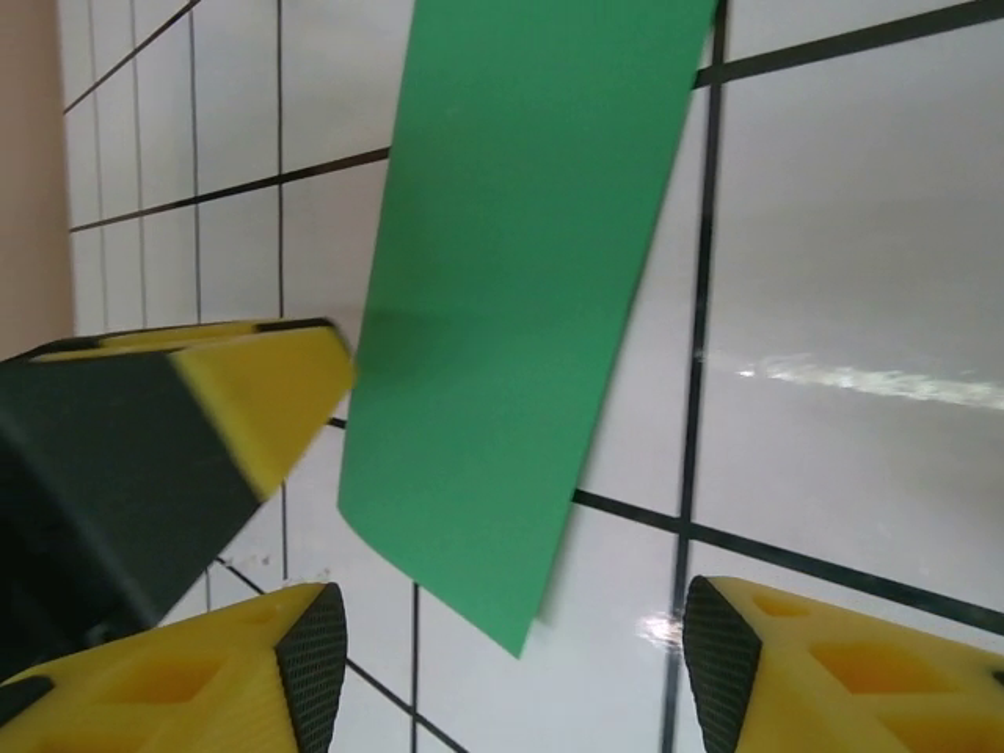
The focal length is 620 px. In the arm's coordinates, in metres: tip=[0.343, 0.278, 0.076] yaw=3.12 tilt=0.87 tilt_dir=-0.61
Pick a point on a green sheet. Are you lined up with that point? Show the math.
Green sheet: pixel (542, 110)
Spot straight below the gripper: (716, 528)
Error right in the picture ≈ -0.044 m
Error up in the picture ≈ 0.105 m
Picture right, in the arm's axes = (cos(yaw), sin(yaw)) = (cos(3.12), sin(3.12)) = (-1.000, 0.022)
Picture up, in the arm's axes = (-sin(yaw), cos(yaw)) = (-0.022, -1.000)
Move = error right * picture right + error up * picture up = -0.044 * (-1.000, 0.022) + 0.105 * (-0.022, -1.000) = (0.042, -0.106) m
New position = tip + move = (0.343, 0.278) + (0.042, -0.106) = (0.385, 0.172) m
Length of the move = sqrt(0.042^2 + (-0.106)^2) = 0.114 m
Lined up (within 0.02 m)? 0.114 >= 0.02, so no
